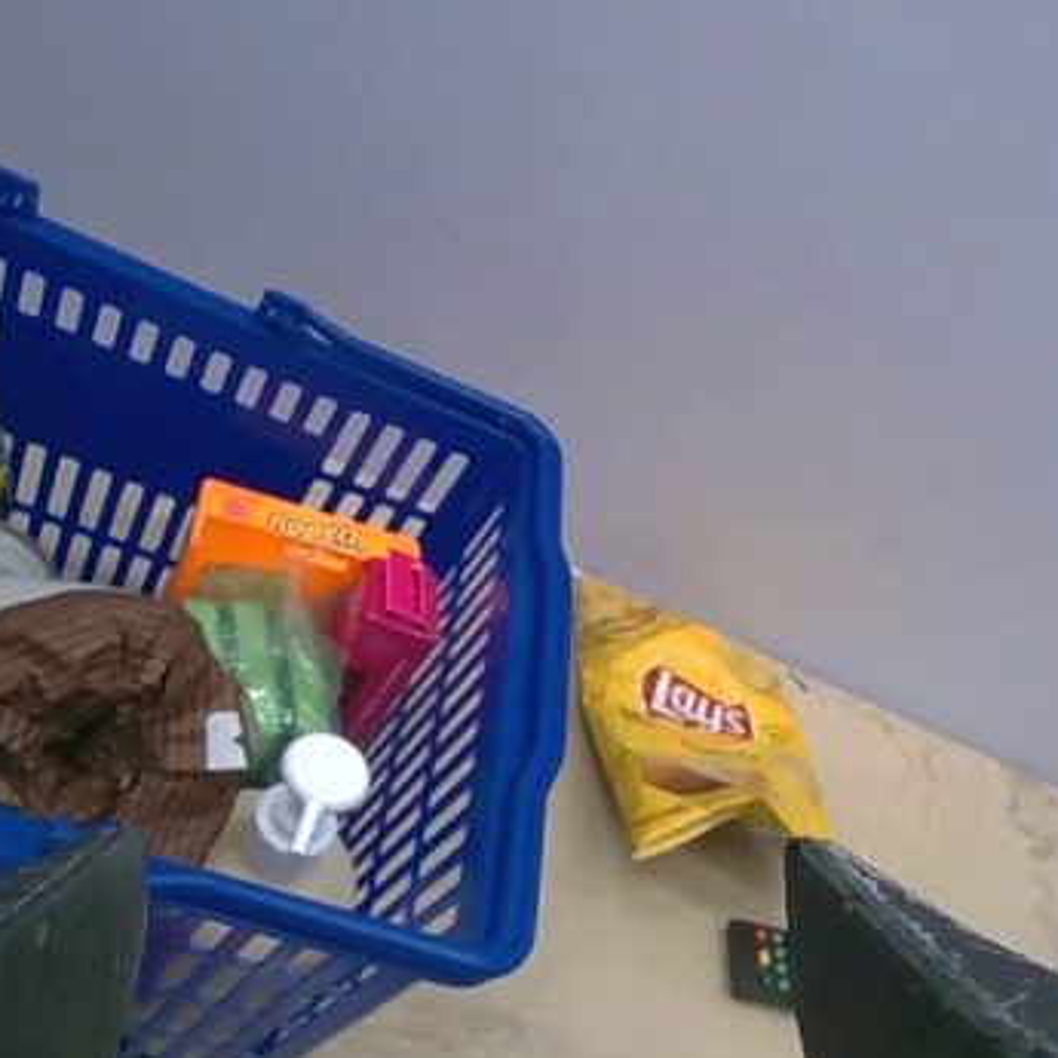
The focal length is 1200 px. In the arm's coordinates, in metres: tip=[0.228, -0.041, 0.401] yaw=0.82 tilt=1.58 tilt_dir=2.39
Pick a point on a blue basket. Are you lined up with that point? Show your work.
Blue basket: at (449, 446)
Going straight down, the gripper lands: below the picture
Error right in the picture ≈ 0.072 m
Error up in the picture ≈ 0.365 m
Picture right, in the arm's axes = (cos(yaw), sin(yaw)) = (cos(0.82), sin(0.82)) = (0.682, 0.731)
Picture up, in the arm's axes = (-sin(yaw), cos(yaw)) = (-0.731, 0.682)
Move = error right × picture right + error up × picture up = 0.072 × (0.682, 0.731) + 0.365 × (-0.731, 0.682) = (-0.218, 0.302) m
Target = tip + move = (0.228, -0.041) + (-0.218, 0.302) = (0.010, 0.261) m
Distance to move = √((-0.218)² + 0.302²) = 0.372 m
Lined up (within 0.02 m)? 0.372 ≥ 0.02, so no
